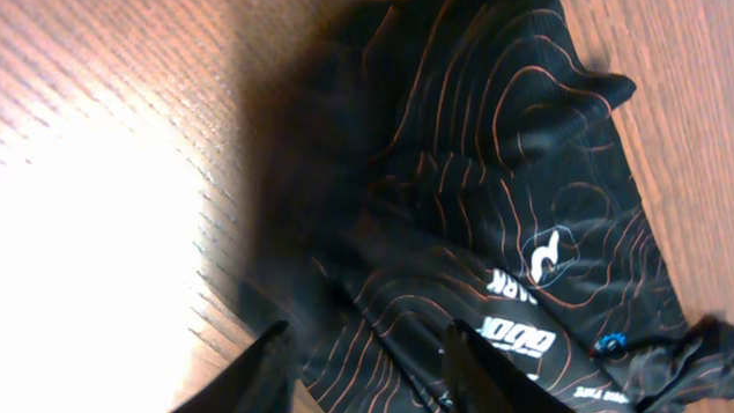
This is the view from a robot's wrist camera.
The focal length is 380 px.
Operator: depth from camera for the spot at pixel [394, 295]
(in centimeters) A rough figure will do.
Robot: The spot at pixel [394, 295] has a depth from the camera of 17 cm.
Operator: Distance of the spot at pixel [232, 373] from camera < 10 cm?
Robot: Yes
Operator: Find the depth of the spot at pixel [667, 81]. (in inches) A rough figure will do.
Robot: The spot at pixel [667, 81] lies at roughly 9 in from the camera.
